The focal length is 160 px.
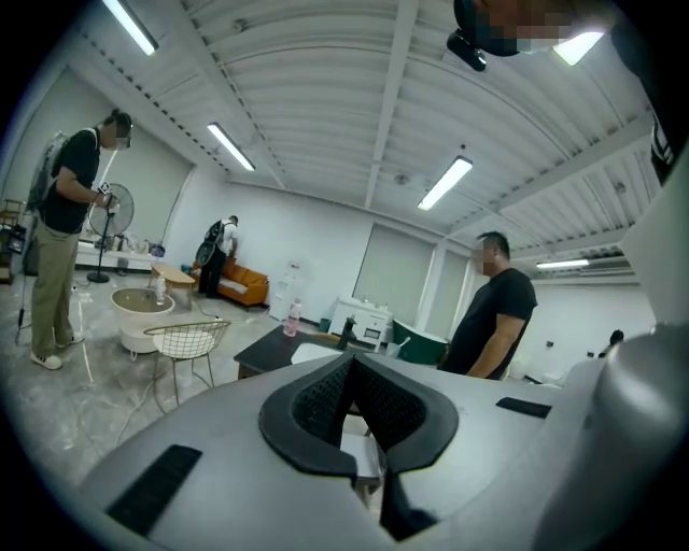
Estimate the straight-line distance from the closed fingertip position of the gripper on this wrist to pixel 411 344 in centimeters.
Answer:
302.7

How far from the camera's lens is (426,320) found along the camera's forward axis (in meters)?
3.23

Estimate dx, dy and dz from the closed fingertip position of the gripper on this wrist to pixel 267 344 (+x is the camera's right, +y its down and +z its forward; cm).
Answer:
(-36.8, 26.4, 54.5)

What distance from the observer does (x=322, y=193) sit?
127.02 inches

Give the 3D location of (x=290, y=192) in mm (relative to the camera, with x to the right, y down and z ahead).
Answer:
(-1318, -1902, 3378)

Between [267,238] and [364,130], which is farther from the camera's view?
[267,238]

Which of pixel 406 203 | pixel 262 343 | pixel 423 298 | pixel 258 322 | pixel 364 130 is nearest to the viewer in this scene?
pixel 262 343

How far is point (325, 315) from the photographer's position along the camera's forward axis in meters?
3.28

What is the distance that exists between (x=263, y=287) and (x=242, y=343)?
1.53m

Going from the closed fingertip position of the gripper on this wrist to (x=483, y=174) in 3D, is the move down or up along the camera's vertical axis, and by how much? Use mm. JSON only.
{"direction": "up", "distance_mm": 1300}

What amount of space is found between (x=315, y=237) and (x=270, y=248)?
3.374ft

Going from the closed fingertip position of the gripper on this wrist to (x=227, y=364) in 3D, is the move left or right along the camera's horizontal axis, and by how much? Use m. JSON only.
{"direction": "left", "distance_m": 1.188}

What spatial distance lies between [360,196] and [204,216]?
3762mm

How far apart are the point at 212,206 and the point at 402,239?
4.68 metres

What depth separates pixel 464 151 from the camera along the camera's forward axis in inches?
51.02

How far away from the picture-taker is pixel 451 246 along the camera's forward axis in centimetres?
336.0

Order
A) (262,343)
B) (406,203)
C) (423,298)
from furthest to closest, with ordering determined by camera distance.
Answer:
(423,298), (406,203), (262,343)

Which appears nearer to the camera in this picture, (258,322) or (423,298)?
(258,322)

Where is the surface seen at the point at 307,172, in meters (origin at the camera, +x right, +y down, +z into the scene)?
(-0.764, -1.945, 2.744)

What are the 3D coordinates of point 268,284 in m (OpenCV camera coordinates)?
(-1.679, 0.212, 3.248)

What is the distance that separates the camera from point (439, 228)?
123.73 inches

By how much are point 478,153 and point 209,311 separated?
162.17 inches

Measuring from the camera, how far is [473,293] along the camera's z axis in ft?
10.96

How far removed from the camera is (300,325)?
9.994 ft

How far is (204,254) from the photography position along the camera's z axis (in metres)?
2.35

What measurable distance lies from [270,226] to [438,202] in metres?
3.41
